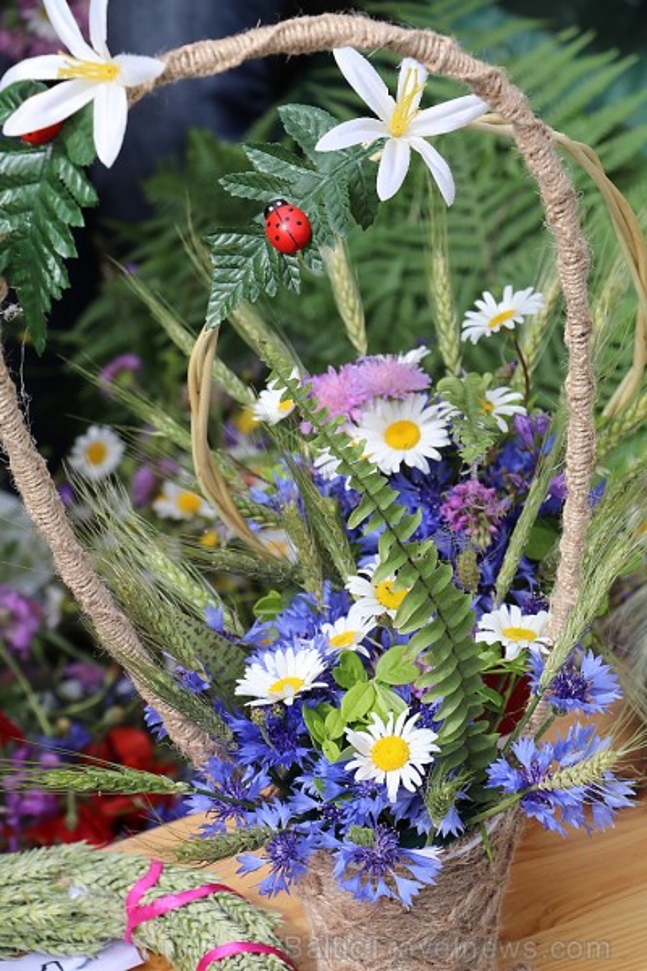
> Depth to the point at x=403, y=748, please. In mm, please.
758 millimetres
> Can you estimate how far the white artificial daisy at x=400, y=122 is from the blue cornflower at x=547, y=777? In mm, please.
264 millimetres
> What's the depth of the blue cornflower at x=547, y=777 in this frame? In mm, please.
762 millimetres
> What's the distance to the white artificial daisy at x=400, y=122 from the camera position? In mm, please.
713 millimetres
> distance the point at x=41, y=101 and the point at x=403, y=748
In mm, please.
286 millimetres
